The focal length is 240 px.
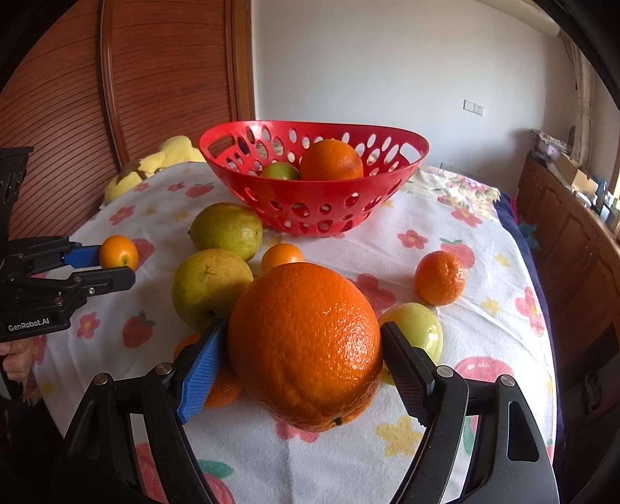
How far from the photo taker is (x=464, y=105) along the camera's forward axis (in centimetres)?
124.6

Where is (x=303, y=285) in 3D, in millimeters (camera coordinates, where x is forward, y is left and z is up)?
(95, 0, -12)

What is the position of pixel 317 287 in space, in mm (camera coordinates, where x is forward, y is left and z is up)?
(95, -5, -12)

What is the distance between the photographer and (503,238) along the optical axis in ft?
0.838

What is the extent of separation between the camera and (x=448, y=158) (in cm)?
159.9

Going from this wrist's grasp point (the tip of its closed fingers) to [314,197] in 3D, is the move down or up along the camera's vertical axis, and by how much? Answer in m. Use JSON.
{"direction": "up", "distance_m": 0.080}

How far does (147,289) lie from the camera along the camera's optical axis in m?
0.195

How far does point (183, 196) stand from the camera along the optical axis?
0.333 meters

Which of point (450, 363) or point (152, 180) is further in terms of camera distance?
point (152, 180)

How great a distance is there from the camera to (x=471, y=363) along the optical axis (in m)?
0.138

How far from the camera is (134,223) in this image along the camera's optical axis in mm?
282

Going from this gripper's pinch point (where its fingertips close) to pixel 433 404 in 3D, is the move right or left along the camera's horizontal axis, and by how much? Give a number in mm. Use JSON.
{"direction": "right", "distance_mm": 41}

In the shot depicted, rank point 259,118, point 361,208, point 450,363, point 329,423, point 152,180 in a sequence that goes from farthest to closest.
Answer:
point 259,118, point 152,180, point 361,208, point 450,363, point 329,423

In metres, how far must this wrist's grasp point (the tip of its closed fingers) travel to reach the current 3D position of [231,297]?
0.045

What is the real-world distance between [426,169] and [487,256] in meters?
1.059

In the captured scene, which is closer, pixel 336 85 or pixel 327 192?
pixel 327 192

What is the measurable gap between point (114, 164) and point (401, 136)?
3.098 feet

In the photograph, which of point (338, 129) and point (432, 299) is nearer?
point (432, 299)

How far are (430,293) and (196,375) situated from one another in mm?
173

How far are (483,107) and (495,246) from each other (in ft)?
6.078

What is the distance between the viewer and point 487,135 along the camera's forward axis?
1.294 metres

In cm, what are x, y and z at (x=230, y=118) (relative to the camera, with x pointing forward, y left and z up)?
(110.7, 40.3, 75.4)

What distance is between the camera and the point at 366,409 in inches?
4.90

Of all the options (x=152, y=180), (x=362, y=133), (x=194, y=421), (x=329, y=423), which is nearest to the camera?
(x=329, y=423)

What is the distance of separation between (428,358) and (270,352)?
6.0 cm

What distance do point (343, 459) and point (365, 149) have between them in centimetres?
34.2

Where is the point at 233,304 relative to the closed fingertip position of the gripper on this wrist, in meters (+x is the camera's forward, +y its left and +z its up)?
(0.005, 0.042, 0.009)
